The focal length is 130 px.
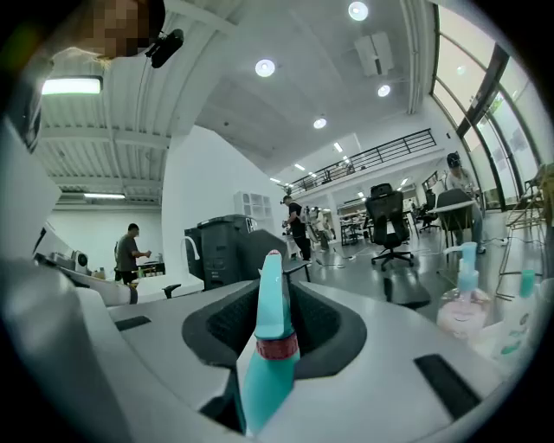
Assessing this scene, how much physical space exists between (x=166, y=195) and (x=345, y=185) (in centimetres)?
577.5

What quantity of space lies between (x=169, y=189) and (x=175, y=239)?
61.9 cm

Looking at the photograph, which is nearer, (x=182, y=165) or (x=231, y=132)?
(x=182, y=165)

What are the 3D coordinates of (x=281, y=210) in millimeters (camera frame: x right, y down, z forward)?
(124, -233, 4059)

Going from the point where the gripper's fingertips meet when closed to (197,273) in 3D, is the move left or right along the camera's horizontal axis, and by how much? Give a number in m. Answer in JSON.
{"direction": "left", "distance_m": 0.943}

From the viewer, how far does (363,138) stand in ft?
15.83

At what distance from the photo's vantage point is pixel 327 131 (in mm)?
5370

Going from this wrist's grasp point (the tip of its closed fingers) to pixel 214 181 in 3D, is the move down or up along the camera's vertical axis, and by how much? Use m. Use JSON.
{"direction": "up", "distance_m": 0.814}

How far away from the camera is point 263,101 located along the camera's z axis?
399.3 cm

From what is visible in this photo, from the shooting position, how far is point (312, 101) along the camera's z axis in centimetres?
407.0

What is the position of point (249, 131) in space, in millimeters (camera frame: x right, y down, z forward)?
(-1268, -3942, 5212)

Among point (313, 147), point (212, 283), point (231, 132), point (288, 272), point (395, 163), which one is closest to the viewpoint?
point (288, 272)

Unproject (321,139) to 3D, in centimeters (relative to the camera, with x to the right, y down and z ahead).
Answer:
(220.2, -394.9, 582.6)

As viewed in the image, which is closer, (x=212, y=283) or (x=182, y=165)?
(x=212, y=283)

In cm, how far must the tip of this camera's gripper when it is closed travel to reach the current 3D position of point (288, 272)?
106.3

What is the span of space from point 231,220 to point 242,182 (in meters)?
2.04

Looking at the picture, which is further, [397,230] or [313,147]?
[313,147]

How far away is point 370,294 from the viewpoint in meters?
1.04

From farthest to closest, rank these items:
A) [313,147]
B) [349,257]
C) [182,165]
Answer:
[313,147], [349,257], [182,165]

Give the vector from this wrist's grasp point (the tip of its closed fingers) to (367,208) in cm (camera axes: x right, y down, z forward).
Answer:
(123.5, -19.1, 147.8)

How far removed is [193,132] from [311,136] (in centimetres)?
537.2

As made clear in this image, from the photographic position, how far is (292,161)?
7374 millimetres

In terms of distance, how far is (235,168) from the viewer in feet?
10.08

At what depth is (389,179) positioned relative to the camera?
4257mm

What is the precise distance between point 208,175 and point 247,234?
175.1 cm

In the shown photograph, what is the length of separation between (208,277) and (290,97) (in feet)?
19.66

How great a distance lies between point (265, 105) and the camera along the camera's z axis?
414.9cm
